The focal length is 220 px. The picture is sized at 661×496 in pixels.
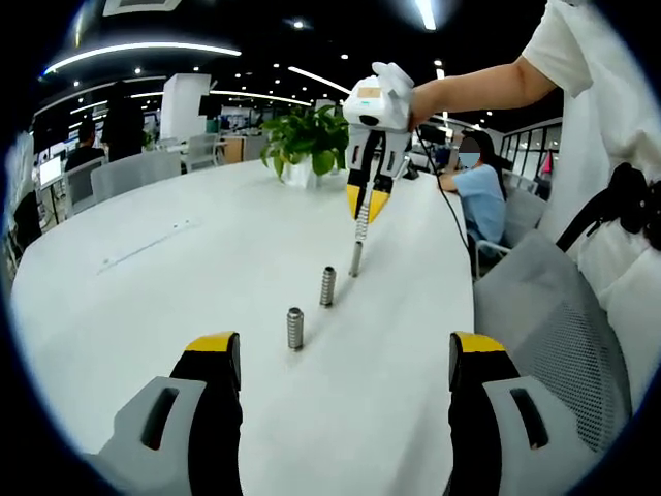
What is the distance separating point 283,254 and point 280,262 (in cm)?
2.5

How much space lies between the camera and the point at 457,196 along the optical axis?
103.5cm

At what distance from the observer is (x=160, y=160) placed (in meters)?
0.848

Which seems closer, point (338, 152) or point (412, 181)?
point (338, 152)

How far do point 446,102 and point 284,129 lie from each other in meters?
0.565

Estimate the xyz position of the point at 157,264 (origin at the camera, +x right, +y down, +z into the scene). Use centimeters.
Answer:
(-31.7, 3.9, 28.2)

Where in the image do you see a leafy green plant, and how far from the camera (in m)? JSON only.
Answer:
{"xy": [305, 140], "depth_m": 0.632}

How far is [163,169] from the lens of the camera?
2.901 feet

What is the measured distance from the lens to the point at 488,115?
13.941 feet

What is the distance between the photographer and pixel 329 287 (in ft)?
0.860

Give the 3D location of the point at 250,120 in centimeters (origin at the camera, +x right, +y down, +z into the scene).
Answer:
(-252.2, -346.0, 517.6)

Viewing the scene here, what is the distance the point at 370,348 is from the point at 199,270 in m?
0.276

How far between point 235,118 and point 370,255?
21.613 ft

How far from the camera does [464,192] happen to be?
3.232 feet

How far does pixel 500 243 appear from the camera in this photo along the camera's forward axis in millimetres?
1030

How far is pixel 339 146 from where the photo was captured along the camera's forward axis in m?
0.693

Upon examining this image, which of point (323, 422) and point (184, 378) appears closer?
point (184, 378)

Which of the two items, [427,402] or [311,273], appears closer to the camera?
[427,402]
